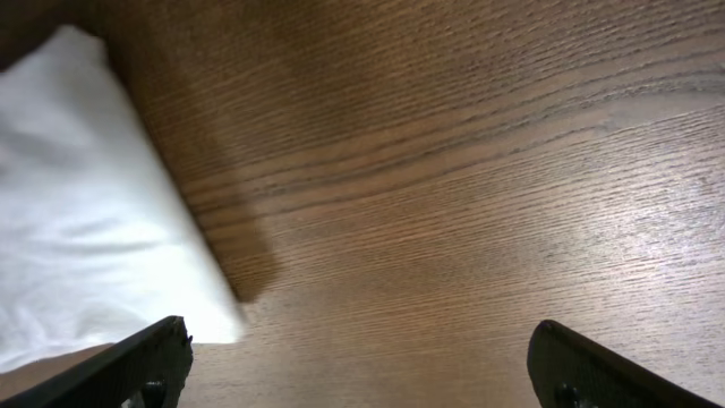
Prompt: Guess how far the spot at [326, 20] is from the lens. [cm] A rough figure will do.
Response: around 14 centimetres

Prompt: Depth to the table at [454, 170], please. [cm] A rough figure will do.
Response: around 16 centimetres

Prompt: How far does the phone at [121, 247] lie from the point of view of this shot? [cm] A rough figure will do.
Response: phone not found

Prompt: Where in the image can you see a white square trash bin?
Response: white square trash bin not found

